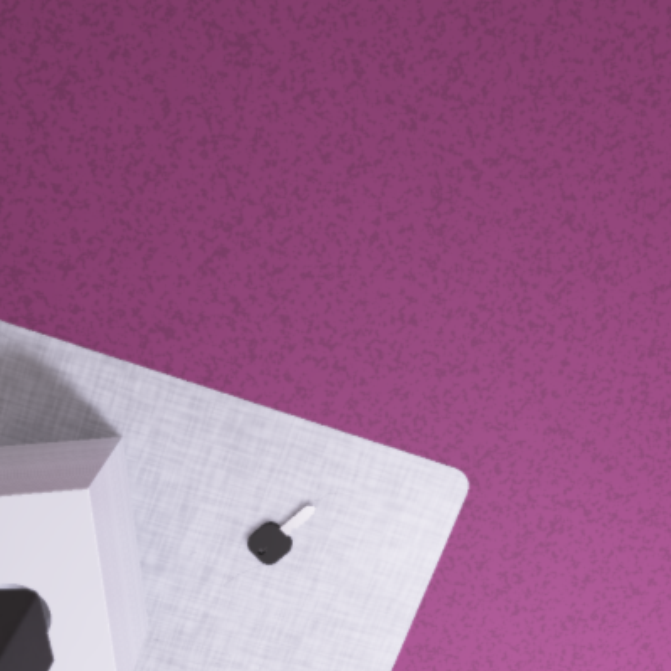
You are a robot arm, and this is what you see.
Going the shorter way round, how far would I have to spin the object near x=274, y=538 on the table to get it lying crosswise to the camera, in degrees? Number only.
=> 41
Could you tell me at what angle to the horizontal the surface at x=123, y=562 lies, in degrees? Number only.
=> 90
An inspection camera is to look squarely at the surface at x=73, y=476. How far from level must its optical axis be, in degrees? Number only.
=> 0
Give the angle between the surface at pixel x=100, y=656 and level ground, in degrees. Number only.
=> 0
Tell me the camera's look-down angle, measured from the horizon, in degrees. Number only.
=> 76
